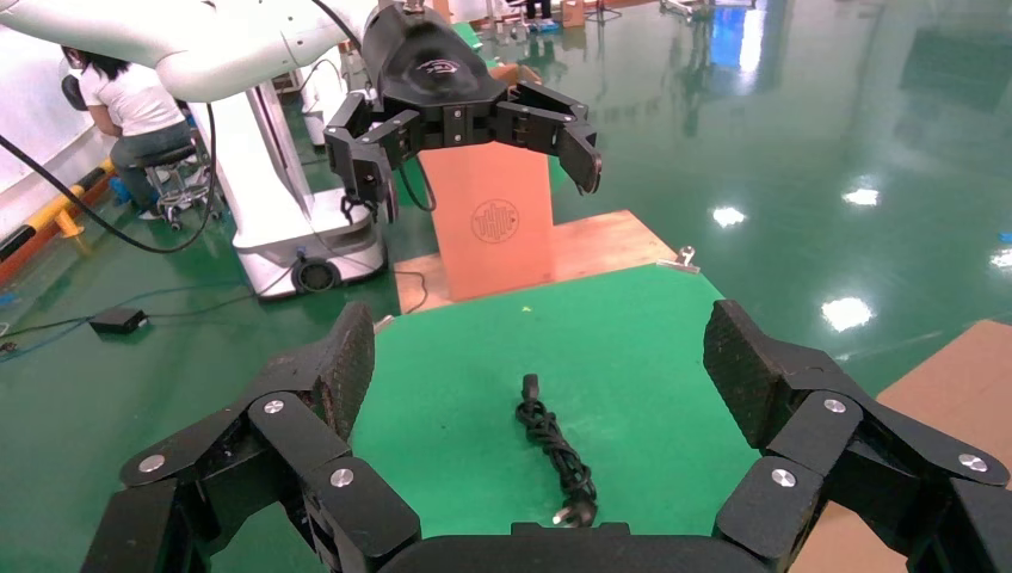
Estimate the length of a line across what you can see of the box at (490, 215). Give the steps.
Real span: about 35.8 cm
Edges: (435, 227), (550, 204)
Apparent span = sqrt((550 - 435)^2 + (227 - 204)^2) = 117 px
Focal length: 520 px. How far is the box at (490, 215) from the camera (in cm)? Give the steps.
Depth = focal length * real span / apparent span = 520 * 35.8 / 117 = 159.1 cm
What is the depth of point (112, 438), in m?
1.584
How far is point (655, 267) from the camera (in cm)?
91.8
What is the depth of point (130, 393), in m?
1.740
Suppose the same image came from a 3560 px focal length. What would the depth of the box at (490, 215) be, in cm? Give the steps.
Depth = focal length * real span / apparent span = 3560 * 35.8 / 117 = 1089.3 cm
